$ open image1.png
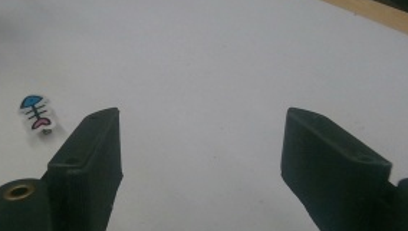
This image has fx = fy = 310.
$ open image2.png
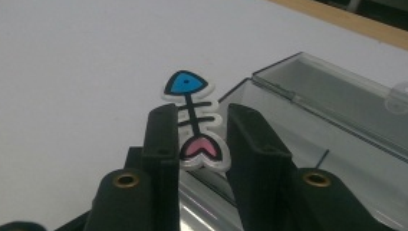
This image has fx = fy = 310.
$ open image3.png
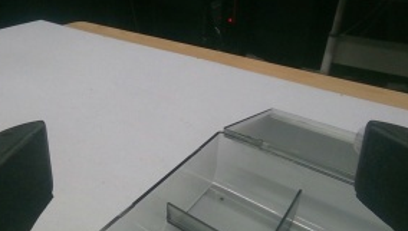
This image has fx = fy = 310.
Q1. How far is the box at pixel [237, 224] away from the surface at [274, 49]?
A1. 2.039 m

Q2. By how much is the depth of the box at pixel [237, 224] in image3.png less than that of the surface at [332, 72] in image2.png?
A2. 0.084 m

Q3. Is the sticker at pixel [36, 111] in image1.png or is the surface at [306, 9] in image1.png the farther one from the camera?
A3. The surface at [306, 9] in image1.png

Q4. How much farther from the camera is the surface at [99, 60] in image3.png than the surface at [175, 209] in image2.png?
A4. 0.385 m

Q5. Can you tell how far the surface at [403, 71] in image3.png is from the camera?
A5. 1.663 m

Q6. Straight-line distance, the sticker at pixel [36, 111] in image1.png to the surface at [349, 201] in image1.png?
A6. 0.230 m

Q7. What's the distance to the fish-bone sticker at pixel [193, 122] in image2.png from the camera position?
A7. 0.094 m

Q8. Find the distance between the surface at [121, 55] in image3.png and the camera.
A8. 0.485 m

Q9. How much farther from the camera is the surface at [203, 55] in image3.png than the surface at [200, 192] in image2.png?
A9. 0.339 m

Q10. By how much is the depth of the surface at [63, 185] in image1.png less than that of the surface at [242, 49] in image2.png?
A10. 0.250 m

